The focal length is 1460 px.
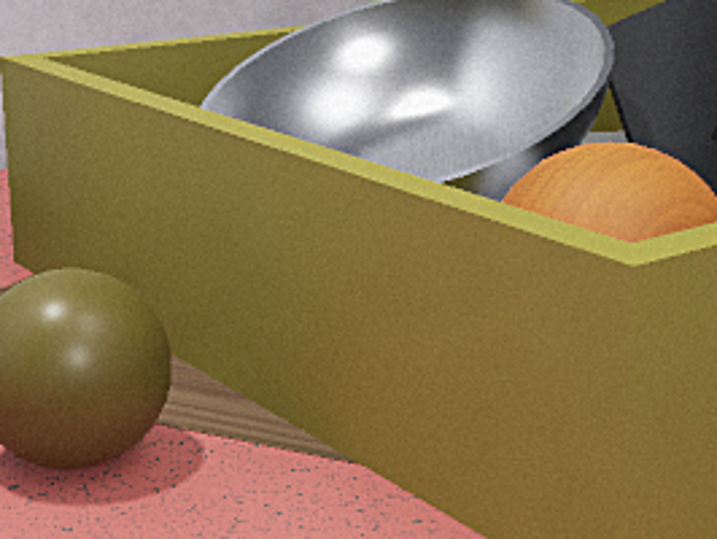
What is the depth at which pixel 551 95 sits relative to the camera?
51.2 cm

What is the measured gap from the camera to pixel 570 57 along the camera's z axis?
507mm

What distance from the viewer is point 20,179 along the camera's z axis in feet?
1.685

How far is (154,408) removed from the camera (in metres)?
0.358

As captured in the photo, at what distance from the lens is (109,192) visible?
18.03 inches

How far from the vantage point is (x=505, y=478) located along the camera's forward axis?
32.3 centimetres

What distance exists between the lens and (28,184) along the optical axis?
50.9 cm
